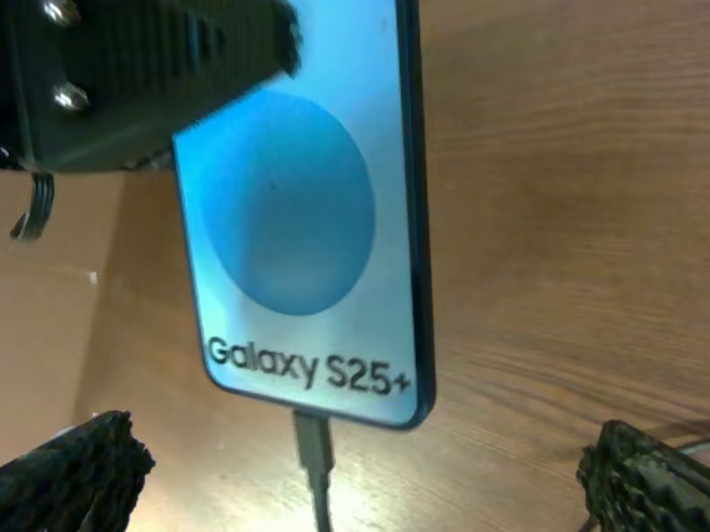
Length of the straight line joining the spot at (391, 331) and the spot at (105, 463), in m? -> About 0.063 meters
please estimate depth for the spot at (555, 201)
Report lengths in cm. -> About 29.2 centimeters
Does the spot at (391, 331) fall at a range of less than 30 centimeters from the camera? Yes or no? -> Yes
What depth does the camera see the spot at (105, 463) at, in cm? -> About 9.1 centimeters
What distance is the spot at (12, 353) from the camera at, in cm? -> About 77.3 centimeters
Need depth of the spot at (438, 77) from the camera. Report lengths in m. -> About 0.379 meters
